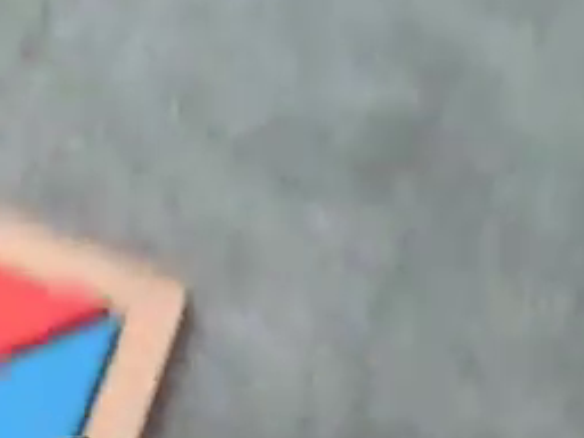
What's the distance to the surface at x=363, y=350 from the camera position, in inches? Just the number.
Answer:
8.2
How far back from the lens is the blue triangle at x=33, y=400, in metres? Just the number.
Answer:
0.183
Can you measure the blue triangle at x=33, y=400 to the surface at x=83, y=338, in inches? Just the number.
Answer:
0.6
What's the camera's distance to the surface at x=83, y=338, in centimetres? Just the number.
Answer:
19.1
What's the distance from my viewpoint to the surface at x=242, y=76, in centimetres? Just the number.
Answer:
23.6
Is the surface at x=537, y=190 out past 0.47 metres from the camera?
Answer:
No
